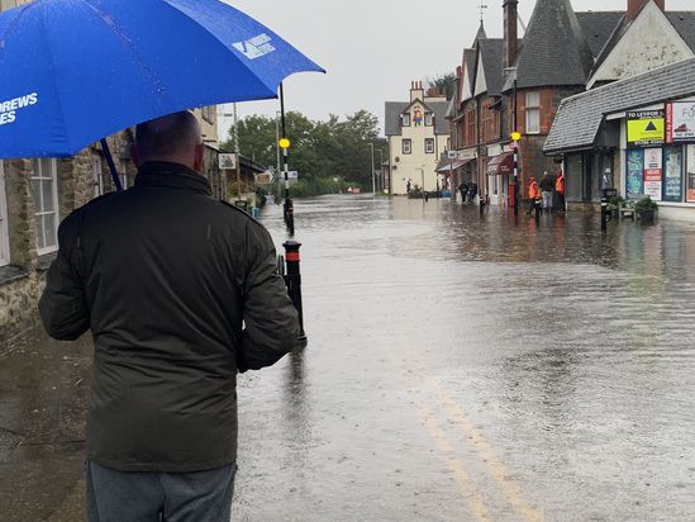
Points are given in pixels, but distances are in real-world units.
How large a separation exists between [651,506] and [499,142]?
59.1 meters

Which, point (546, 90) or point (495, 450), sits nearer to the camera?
point (495, 450)

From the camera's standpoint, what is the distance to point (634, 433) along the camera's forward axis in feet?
20.6

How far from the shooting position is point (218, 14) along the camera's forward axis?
10.7 feet

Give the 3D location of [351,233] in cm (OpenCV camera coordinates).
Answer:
(14, -88, 3123)

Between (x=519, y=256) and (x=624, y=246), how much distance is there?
3.43 m

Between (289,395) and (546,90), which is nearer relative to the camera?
(289,395)

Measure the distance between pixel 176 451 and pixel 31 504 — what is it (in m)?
2.85

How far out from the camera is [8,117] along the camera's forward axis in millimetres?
2815

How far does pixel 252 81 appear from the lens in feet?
9.68

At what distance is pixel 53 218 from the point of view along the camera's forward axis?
14.6 m

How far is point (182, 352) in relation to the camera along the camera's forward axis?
2897 mm

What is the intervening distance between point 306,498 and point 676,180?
30.5 metres

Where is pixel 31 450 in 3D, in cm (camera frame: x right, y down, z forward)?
(-205, 124, 641)

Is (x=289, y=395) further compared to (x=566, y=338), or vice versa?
(x=566, y=338)

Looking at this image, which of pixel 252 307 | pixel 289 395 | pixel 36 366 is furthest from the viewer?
pixel 36 366

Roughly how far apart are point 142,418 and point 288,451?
3413mm

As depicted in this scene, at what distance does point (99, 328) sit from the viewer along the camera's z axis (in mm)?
2971

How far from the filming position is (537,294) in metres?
13.6

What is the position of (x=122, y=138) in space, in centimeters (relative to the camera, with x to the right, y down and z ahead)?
(-421, -230, 1846)

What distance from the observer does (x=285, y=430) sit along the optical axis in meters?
6.74

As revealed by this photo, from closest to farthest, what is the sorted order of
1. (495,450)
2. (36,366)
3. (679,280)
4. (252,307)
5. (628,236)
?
(252,307)
(495,450)
(36,366)
(679,280)
(628,236)

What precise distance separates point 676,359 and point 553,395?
6.26 ft
